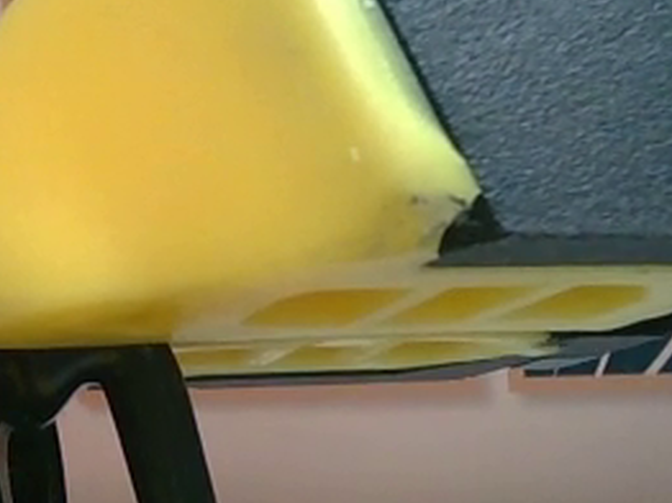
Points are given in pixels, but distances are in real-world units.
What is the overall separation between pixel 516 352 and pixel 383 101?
5.2 centimetres

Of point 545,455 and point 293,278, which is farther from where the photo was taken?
point 545,455

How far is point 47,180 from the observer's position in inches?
2.60

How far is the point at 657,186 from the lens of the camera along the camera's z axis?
7.0cm

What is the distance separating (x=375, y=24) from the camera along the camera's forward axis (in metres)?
0.06

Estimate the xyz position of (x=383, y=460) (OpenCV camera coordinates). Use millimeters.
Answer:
(34, 156, 764)

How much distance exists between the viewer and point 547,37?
0.228ft

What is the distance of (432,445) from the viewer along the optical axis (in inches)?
29.60

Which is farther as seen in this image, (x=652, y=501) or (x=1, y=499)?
(x=652, y=501)

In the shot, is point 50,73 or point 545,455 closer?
point 50,73

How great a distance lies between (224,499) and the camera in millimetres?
801

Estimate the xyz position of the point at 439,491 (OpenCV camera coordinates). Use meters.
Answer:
(0.075, 0.176, 0.756)

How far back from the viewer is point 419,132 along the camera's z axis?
6.3cm

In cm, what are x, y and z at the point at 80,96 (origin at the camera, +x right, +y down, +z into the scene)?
(-1.7, -1.0, 6.6)

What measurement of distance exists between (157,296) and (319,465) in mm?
729

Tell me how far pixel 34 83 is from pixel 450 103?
0.03 meters

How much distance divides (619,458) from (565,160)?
0.69 m

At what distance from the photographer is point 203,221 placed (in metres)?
0.06

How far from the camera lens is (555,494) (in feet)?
2.41

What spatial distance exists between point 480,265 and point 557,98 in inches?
0.45
